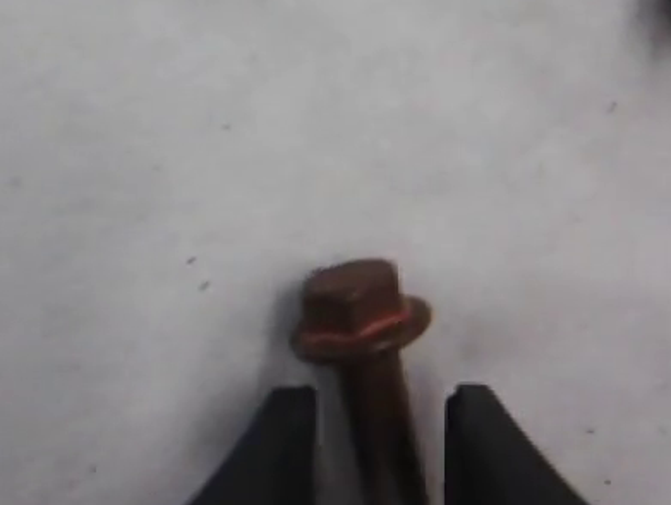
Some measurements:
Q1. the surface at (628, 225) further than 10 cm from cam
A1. Yes

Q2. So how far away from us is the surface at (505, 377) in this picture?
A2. About 13.7 cm

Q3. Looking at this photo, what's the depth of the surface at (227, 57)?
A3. About 12.2 cm

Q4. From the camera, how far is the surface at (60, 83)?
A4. About 11.9 cm

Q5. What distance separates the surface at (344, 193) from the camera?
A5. About 12.8 cm

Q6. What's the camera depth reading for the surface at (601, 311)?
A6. About 13.7 cm

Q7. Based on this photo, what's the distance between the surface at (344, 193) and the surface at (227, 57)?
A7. About 2.6 cm

